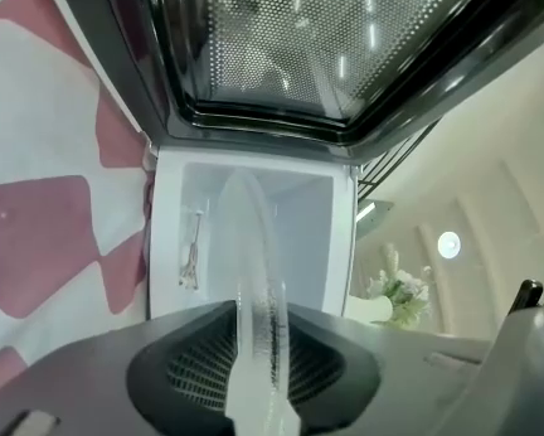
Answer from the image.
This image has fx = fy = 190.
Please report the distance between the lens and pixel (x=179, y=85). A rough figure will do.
11 cm
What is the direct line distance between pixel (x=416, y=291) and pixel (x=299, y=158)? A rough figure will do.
39 cm
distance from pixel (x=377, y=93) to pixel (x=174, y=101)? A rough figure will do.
15 cm
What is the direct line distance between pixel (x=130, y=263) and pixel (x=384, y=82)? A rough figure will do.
27 cm
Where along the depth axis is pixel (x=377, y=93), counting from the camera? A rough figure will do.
12 cm
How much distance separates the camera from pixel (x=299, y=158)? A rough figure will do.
21 cm
